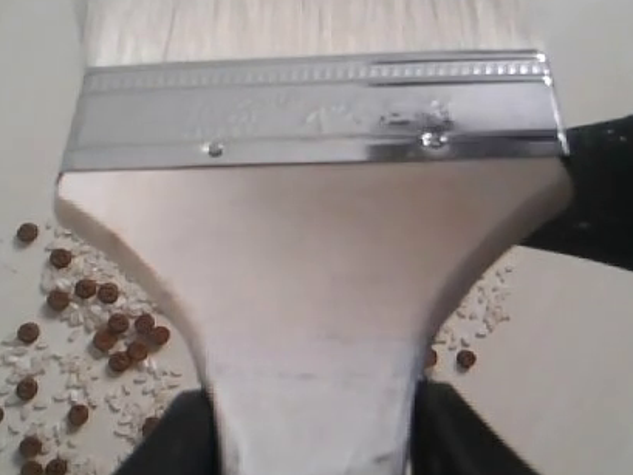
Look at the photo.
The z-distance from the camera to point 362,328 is 4.1 in.
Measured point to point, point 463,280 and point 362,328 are 0.6 in apart.
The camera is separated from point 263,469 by 3.5 in.
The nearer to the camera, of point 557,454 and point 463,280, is point 463,280.
